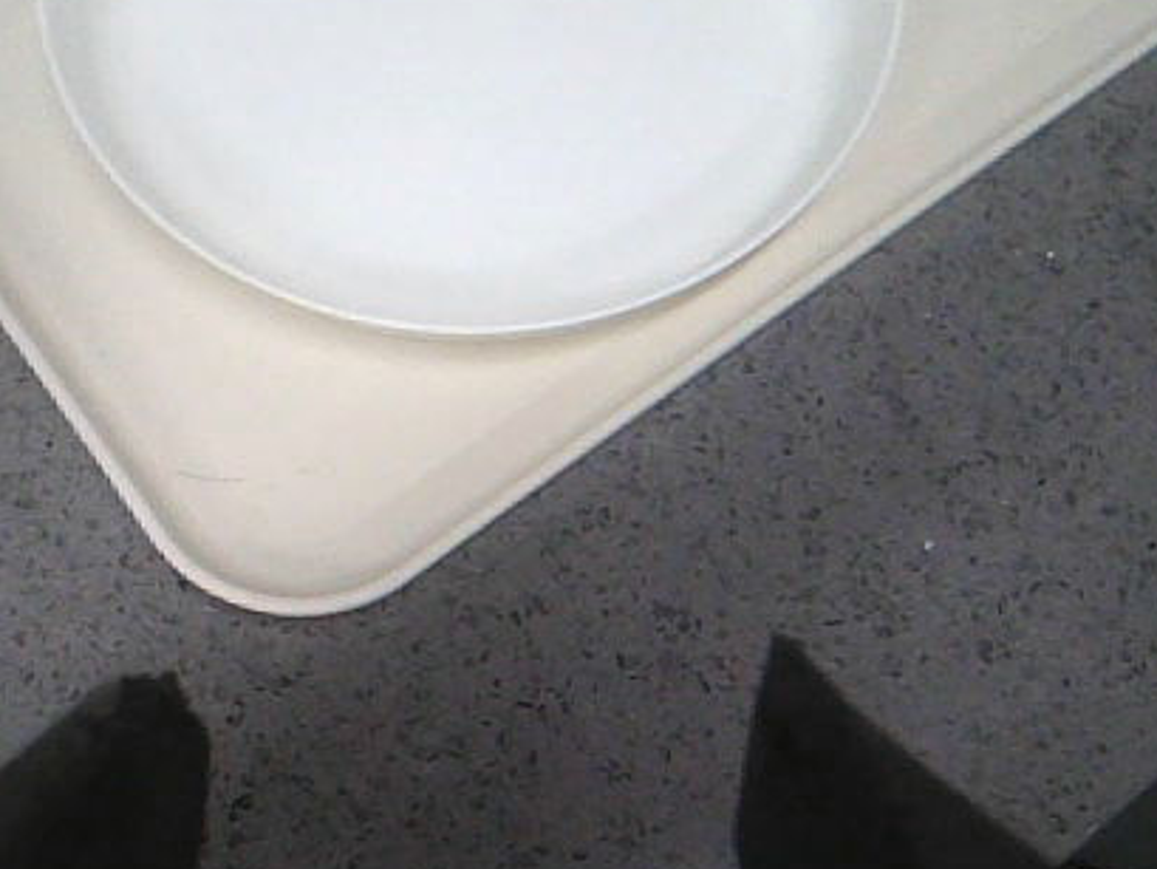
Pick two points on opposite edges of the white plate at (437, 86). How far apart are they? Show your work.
Actual size ≈ 17.2 cm
Opposite edges: (60, 89), (881, 89)
Apparent size = 881 − 60 = 821 px
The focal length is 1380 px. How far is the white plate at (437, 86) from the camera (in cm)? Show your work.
Depth = focal length × actual size ÷ apparent size = 1380 × 17.2 ÷ 821 = 28.9 cm
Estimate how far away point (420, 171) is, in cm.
30.0
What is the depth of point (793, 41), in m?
0.31
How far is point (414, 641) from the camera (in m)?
0.27
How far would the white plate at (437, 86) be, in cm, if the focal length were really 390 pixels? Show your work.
Depth = focal length × actual size ÷ apparent size = 390 × 17.2 ÷ 821 = 8.2 cm
